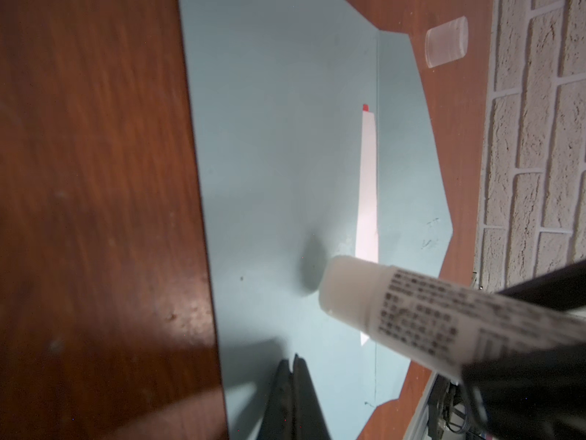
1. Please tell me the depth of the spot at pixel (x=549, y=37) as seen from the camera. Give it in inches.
18
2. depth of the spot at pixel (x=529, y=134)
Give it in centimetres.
50
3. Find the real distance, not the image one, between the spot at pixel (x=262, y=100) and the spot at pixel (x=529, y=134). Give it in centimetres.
65
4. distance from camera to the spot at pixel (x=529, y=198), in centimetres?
52
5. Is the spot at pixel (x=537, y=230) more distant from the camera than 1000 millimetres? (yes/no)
No
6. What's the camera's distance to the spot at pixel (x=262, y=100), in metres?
0.08
